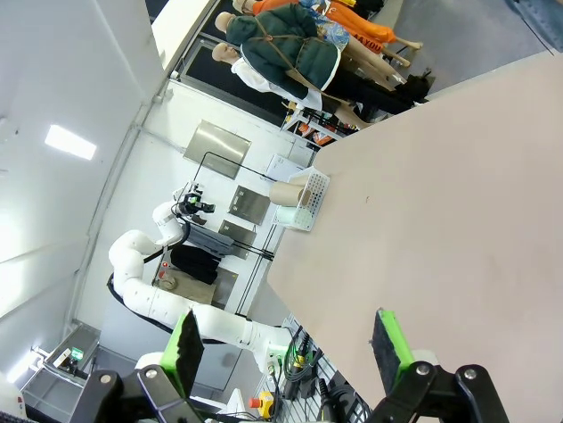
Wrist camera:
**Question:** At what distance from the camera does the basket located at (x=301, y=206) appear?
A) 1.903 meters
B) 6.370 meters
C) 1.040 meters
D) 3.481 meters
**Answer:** C

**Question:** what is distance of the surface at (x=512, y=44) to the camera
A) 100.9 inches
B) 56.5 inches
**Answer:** B

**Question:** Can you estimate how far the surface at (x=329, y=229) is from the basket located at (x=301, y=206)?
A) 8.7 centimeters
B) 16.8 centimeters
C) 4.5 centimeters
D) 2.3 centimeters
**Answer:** B

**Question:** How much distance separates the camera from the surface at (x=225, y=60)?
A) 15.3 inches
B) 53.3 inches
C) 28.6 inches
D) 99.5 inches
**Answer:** D

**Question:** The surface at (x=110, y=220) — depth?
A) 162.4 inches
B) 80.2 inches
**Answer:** A

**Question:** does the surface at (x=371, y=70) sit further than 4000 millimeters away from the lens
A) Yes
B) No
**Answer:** B

